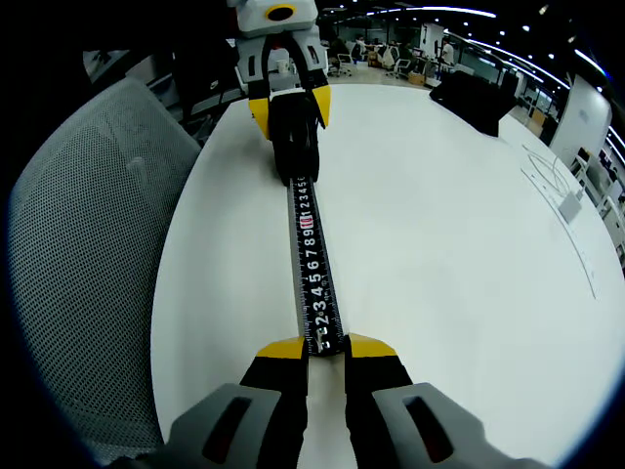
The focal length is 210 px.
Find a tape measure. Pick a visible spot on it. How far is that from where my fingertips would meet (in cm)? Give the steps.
Where the fingertips would meet: pixel (326, 334), depth ≈ 12.5 cm
Tape measure: pixel (315, 295), depth ≈ 13.4 cm
Forward = object depth - fingertip depth = 13.4 - 12.5 = 0.9 cm
Right of the fingertips ≈ -0.7 cm
Down from the fingertips ≈ -2.5 cm
Distance = √(forward² + right² + down²) = √(0.9² + (-0.7)² + (-2.5)²) = 2.7 cm
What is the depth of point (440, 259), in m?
0.153
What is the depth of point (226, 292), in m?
0.146
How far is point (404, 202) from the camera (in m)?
0.191
